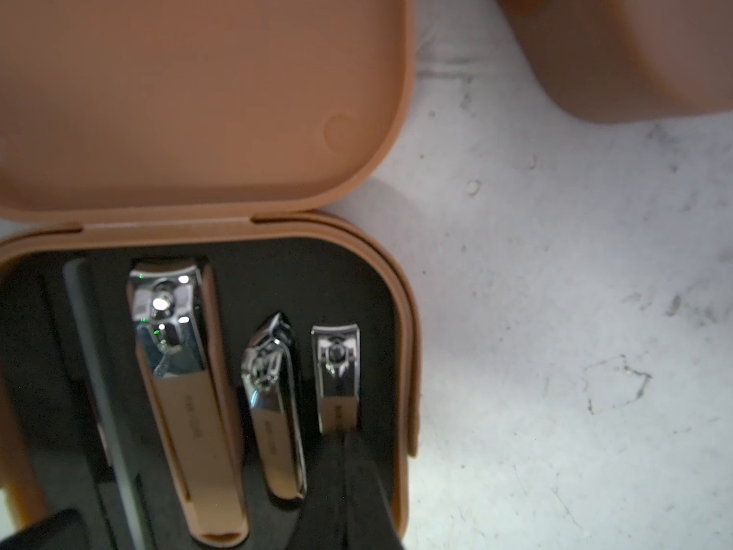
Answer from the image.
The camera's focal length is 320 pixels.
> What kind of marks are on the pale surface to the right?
Dark scuffs, specks and thin scratches
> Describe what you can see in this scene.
An open orange-brown case with a dark lining lies on a pale surface, holding nail clippers and a long, thin grey tool. Dark gripper fingers reach in from the bottom edge, near the smallest clipper. Part of another brownish object with rounded edges shows at the top right.
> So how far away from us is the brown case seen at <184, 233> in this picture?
Roughly 67 mm.
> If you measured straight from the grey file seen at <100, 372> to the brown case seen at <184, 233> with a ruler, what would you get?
Straight line: 42 mm.
